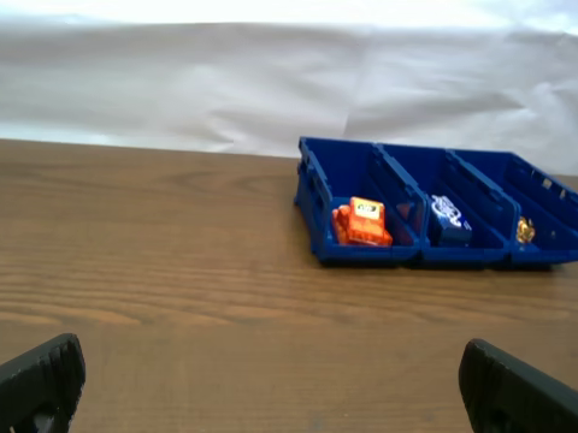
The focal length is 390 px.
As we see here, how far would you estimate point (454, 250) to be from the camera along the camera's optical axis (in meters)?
0.40

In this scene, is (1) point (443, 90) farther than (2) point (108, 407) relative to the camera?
Yes

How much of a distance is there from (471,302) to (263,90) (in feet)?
1.25

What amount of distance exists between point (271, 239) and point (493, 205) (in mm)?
239

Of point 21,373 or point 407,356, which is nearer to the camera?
point 21,373

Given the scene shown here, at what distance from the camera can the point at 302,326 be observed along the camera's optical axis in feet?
1.08

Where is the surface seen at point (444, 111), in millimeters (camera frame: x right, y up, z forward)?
(241, 164, 621)

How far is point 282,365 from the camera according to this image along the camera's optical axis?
11.61 inches

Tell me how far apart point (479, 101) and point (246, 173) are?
0.38 m

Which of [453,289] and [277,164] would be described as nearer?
[453,289]

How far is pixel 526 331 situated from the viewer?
36.7 cm

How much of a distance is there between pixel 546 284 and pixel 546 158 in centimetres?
35.8

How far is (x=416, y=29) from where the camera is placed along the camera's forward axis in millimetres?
543

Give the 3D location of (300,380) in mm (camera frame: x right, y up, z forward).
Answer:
(8, -120, 286)

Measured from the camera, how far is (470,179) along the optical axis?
466mm

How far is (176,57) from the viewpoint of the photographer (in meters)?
0.52

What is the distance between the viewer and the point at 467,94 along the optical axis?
0.61 meters
